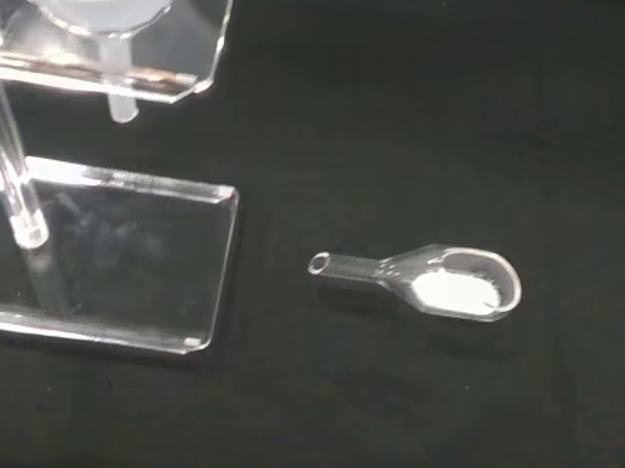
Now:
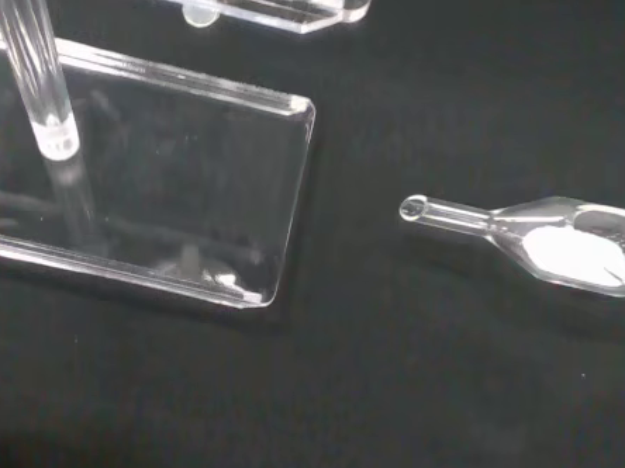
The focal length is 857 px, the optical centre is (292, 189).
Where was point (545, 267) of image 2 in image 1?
[429, 303]
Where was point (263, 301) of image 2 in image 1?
[201, 344]
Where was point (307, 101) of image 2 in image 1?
[232, 189]
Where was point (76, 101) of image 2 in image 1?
[45, 202]
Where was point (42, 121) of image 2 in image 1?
[16, 213]
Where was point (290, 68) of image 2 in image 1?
[218, 166]
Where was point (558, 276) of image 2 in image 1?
[439, 309]
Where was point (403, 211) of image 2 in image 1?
[311, 267]
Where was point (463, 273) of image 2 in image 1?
[365, 313]
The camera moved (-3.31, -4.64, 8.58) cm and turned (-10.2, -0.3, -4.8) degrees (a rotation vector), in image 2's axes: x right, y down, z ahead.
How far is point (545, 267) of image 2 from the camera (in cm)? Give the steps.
Same point in image 1: (429, 303)
Lens distortion: small
With the camera's turn undone = (429, 303) rotated by (10.2, 0.3, 4.8) degrees = (429, 161)
Parallax in x = 429 - 545 = -116 px
Pixels from centre = 429 - 292 = 137 px
Depth = (focal length × move right - pixels from centre × move ahead) / parallax = (857 × (-3.31) - 137 × 8.58) / (-116) = (-2836.67 - 1175.46) / (-116) = -4012.13 / (-116) = 34.6 cm
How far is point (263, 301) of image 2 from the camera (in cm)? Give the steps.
Same point in image 1: (201, 344)
Lens distortion: small
With the camera's turn undone = (201, 344) rotated by (10.2, 0.3, 4.8) degrees = (201, 182)
Parallax in y = 182 - 301 = -119 px
Pixels from centre = 182 - 189 = -7 px
Depth = (focal length × move down - pixels from centre × move ahead) / parallax = (857 × (-4.64) - (-7) × 8.58) / (-119) = (-3976.48 - (-60.06)) / (-119) = -3916.42 / (-119) = 32.9 cm
